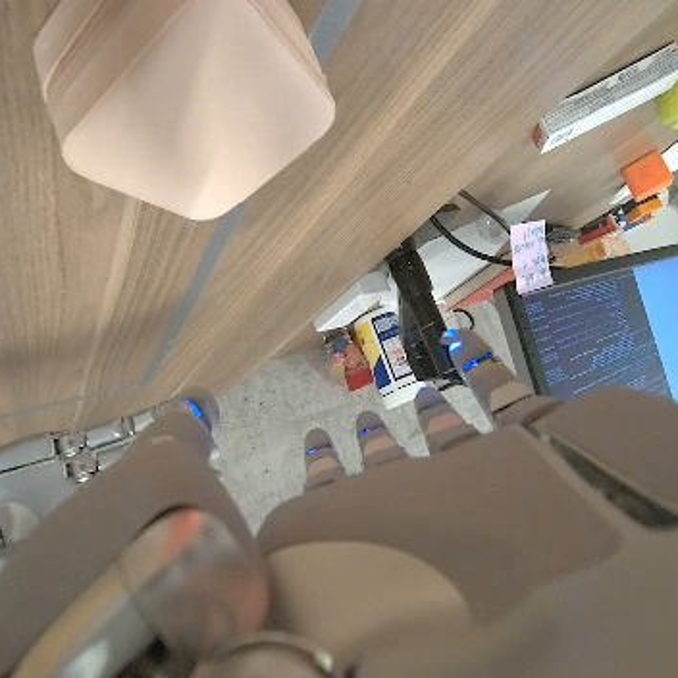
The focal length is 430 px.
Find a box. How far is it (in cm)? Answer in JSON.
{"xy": [183, 91], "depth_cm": 16.4}
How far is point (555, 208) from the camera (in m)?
0.84
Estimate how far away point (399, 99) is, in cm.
29.4
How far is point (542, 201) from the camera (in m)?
0.75
